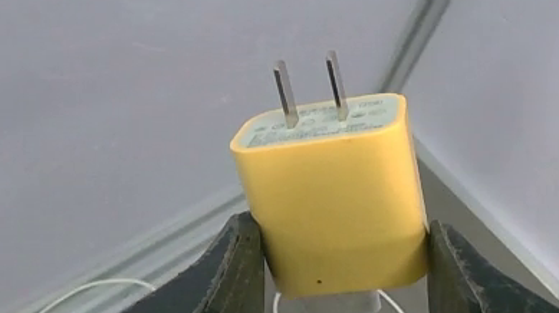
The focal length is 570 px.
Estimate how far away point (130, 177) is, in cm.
53.5
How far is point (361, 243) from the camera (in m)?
0.13
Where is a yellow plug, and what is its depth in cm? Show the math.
Position in the image: (328, 173)
Edge pixels: (245, 190), (416, 160)
Apparent size = √((416 - 245)² + (190 - 160)²) = 174 px
Physical size ≈ 4.0 cm
Depth = focal length · physical size / apparent size = 570 · 4.0 / 174 = 13.1 cm
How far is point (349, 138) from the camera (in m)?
0.12
